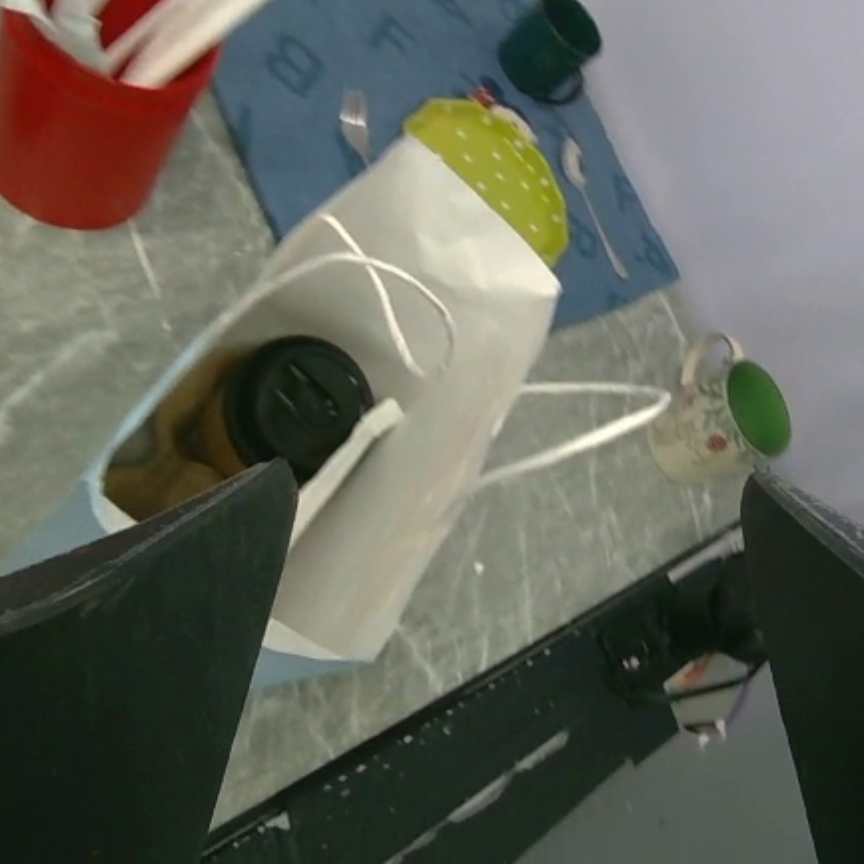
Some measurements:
(1) Is the round black lid on the gripper's right or left side? Tell me briefly.
Solution: The round black lid lies to the gripper's left.
(2) How much more must the gripper move forward for its fingers to be level with the round black lid? Use a full sentence.
Solution: The gripper's remaining advance to be level with the round black lid is 7.6 in.
(3) Given the gripper's current pointing direction, how far ahead of the fingertips is the bag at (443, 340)? Use a full sentence.
Solution: For the fingertips to be even with the bag, the arm must advance 8.3 in.
(4) teleop check: sideways distance from claw to the bag? Use a full sentence.
Solution: Seen from the wrist camera, the bag is offset from the fingertips by 2.1 in to the left.
